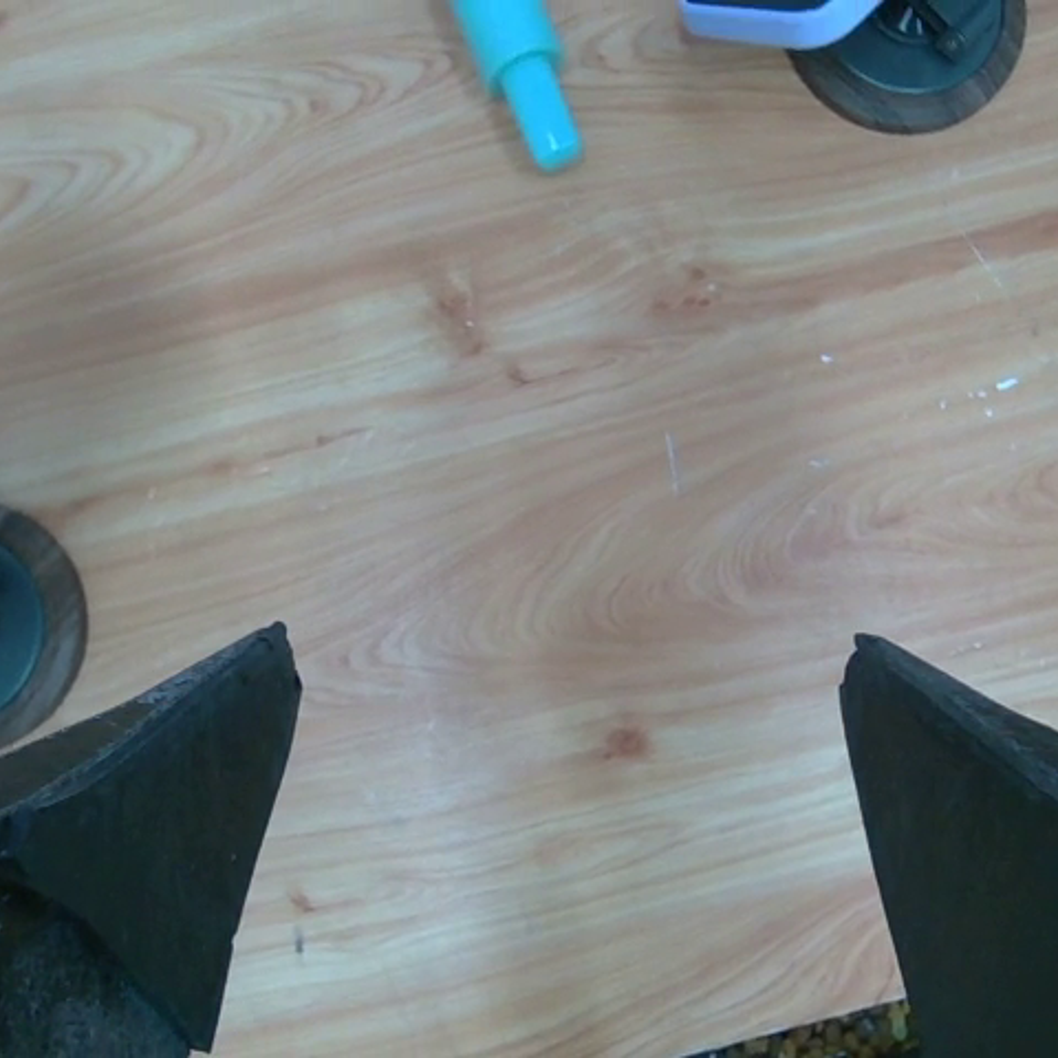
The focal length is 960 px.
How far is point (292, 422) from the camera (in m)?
0.35
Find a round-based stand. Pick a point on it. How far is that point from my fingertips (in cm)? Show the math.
Where the fingertips would meet: at (568, 650), depth ~ 14.9 cm
Round-based stand: at (913, 71), depth ~ 35.6 cm
Ahead = object depth - fingertip depth = 35.6 - 14.9 = 20.7 cm
Right of the fingertips ~ 12.8 cm
Down from the fingertips ~ -19.3 cm
Total distance = sqrt(ahead**2 + right**2 + down**2) = sqrt(20.7**2 + 12.8**2 + (-19.3)**2) = 31.1 cm
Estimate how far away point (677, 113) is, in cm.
36.4
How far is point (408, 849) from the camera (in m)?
0.34
